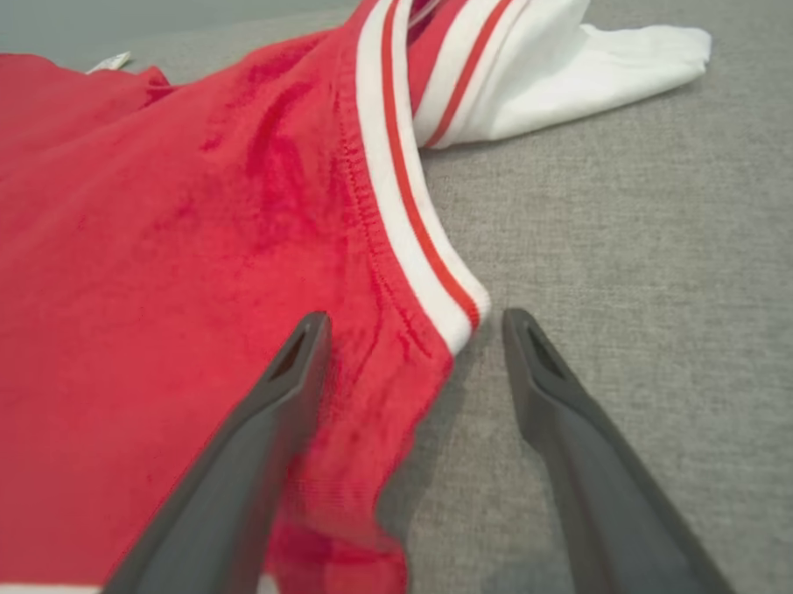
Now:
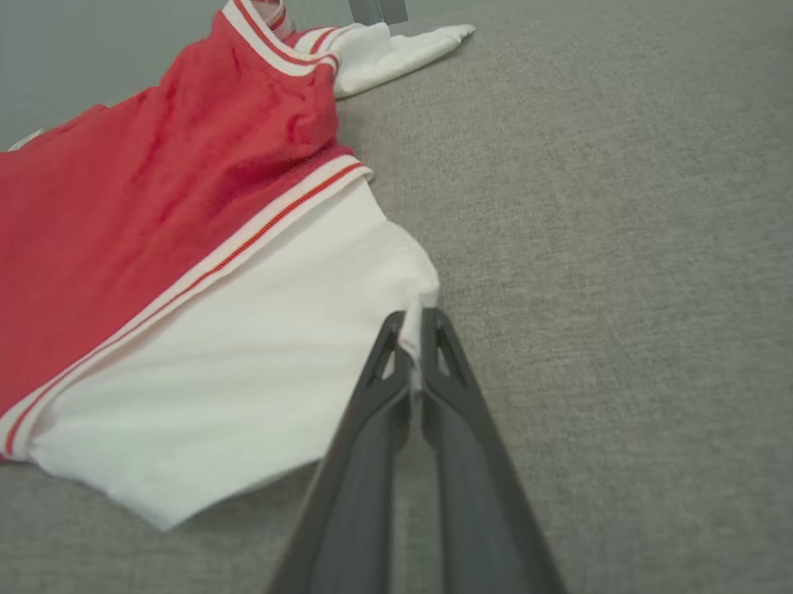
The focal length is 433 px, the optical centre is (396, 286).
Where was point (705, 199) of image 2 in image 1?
out of view
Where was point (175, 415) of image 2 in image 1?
out of view
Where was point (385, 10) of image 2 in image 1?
out of view
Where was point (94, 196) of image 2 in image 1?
[99, 256]
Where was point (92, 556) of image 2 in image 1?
out of view
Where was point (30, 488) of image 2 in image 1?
out of view
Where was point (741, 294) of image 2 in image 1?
out of view
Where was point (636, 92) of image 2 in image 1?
out of view
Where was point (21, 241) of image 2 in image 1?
out of view
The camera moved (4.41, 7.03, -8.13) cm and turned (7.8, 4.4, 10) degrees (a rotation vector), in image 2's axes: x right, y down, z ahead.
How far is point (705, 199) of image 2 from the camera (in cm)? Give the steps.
Same point in image 1: out of view, so can't triangulate
Estimated depth ≈ 14.4 cm
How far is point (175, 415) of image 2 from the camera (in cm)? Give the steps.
Same point in image 1: out of view, so can't triangulate
Estimated depth ≈ 12.9 cm
